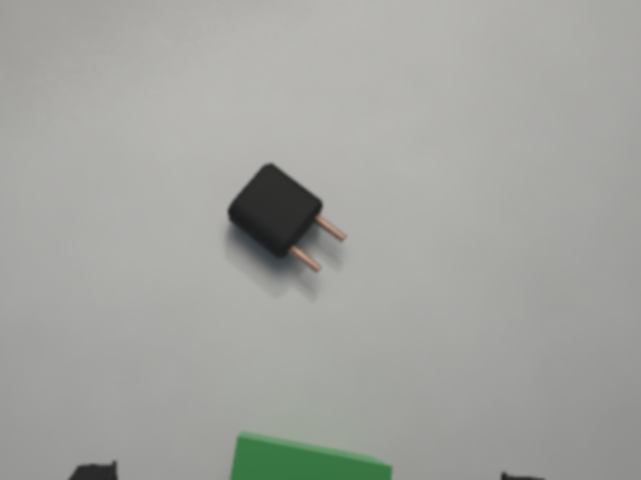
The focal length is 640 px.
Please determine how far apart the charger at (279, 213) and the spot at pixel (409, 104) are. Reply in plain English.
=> The segment joining the charger at (279, 213) and the spot at pixel (409, 104) has a length of 9.5 cm.
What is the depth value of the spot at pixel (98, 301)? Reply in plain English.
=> Measured from the camera, the spot at pixel (98, 301) is 29.9 cm away.
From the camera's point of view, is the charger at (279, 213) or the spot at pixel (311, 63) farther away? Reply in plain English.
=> Between the charger at (279, 213) and the spot at pixel (311, 63), the one that lies farther from the camera is the spot at pixel (311, 63).
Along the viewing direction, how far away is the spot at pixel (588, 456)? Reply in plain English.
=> Looking through the camera, the spot at pixel (588, 456) is about 30.3 cm away.
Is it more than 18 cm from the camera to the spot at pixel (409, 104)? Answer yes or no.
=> yes
